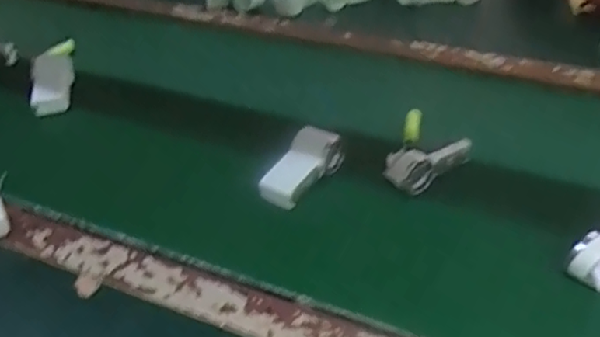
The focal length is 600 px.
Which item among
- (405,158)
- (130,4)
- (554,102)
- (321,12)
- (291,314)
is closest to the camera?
(291,314)

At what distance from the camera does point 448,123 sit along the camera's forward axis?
0.778 meters

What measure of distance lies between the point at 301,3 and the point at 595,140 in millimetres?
443

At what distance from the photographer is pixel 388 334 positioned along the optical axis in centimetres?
48.2

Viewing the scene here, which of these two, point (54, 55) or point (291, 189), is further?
point (54, 55)

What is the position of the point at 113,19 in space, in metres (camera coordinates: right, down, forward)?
(-0.311, -0.248, 1.007)

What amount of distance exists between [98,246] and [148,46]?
60.9 centimetres

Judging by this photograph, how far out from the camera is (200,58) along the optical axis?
3.582 ft

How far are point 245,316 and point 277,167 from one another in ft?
0.539

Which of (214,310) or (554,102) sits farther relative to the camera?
(554,102)

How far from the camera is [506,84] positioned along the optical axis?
2.471 ft

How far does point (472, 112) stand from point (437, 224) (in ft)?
0.707

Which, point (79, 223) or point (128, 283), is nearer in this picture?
point (128, 283)

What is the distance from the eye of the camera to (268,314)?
490mm

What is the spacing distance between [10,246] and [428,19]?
65.4 cm

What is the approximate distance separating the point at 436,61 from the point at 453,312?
1.290 feet

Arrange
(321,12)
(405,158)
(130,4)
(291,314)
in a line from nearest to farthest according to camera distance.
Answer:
1. (291,314)
2. (405,158)
3. (321,12)
4. (130,4)

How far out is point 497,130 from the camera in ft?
2.519

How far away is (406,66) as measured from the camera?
2.638ft

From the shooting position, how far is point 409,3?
2.878 ft

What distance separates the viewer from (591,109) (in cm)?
72.5

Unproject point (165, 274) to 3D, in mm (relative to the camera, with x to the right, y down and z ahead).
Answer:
(-118, 93, 527)

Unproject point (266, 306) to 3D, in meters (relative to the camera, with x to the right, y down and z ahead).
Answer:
(-0.027, 0.113, 0.496)
